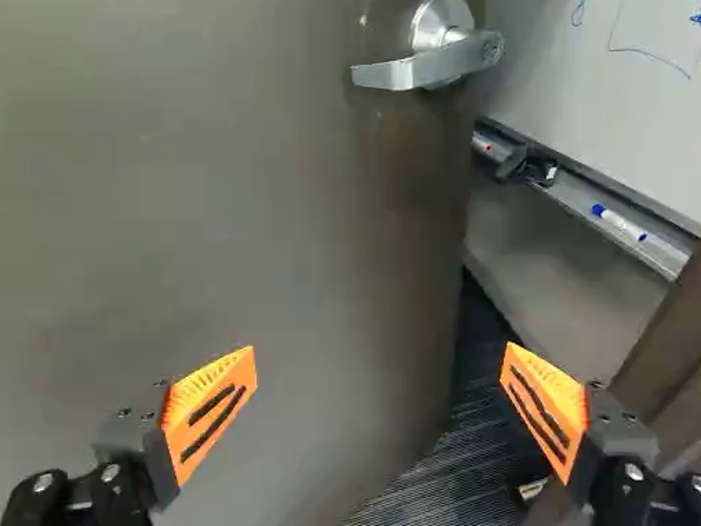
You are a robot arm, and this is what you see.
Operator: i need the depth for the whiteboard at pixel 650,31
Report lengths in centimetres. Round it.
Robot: 50 cm, roughly.
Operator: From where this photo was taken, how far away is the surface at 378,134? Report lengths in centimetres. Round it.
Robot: Depth: 37 cm.
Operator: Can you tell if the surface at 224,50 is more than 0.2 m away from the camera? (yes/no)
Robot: Yes.
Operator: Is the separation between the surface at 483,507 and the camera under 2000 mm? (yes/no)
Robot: Yes.
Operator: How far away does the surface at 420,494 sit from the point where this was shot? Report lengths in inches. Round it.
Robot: I'd say 34 in.
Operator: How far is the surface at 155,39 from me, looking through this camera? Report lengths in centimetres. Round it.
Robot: It's about 24 cm away.
